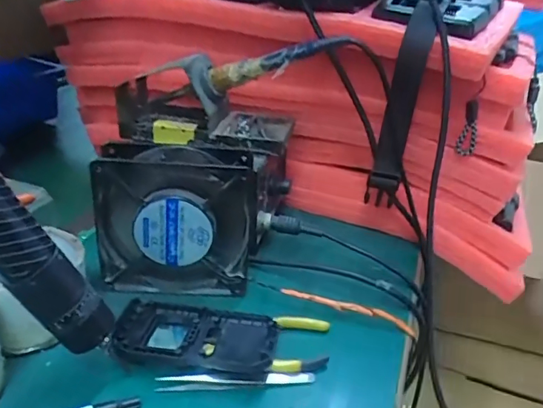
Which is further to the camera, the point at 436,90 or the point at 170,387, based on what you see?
the point at 436,90

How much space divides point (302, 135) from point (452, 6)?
0.190 metres

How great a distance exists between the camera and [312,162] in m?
0.546

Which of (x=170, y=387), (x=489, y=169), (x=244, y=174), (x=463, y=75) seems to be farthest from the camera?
(x=489, y=169)

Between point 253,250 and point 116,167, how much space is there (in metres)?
0.157

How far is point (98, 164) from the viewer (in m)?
0.355

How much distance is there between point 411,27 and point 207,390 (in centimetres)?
33.9

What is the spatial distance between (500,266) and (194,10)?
40.2cm

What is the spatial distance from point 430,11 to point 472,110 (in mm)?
96

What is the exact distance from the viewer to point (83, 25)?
1.919 feet

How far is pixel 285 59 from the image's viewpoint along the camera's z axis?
42.2 centimetres

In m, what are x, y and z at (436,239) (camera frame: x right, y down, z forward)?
(0.169, 0.036, 0.500)

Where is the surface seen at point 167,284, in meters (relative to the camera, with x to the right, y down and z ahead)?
(-0.089, 0.069, 0.416)

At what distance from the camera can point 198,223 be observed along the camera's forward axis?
0.377 meters

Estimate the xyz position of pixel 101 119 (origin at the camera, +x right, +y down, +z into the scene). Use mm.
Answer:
(-225, -111, 645)

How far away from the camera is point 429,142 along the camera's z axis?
0.475 meters

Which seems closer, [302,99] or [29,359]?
[29,359]

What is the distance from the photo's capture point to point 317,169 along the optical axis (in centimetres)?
53.0

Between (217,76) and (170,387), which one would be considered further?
(217,76)

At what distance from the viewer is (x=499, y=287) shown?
19.68 inches

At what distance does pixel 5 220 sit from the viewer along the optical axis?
257mm

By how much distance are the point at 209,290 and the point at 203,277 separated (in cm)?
1.3

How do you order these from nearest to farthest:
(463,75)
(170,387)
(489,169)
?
(170,387) < (463,75) < (489,169)
